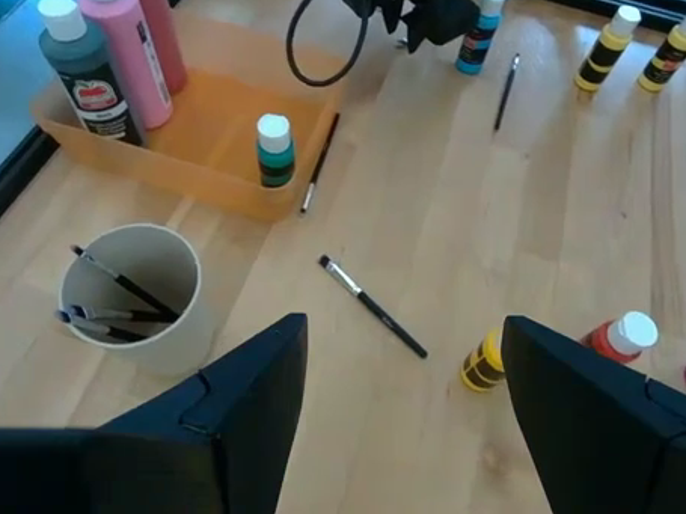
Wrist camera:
- L/R of the cup seen at (140, 250) w.r.t. gripper: left
- the cup seen at (140, 250) distance from viewpoint (inches): 13
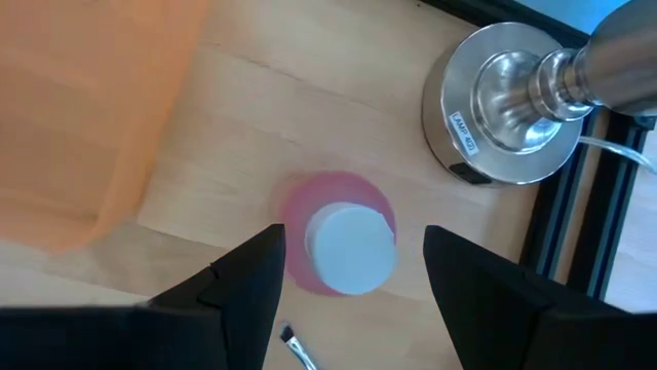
- L/R of the brush seen at (288, 338) w.r.t. gripper: left
- the brush seen at (288, 338) distance from viewpoint (inches): 10
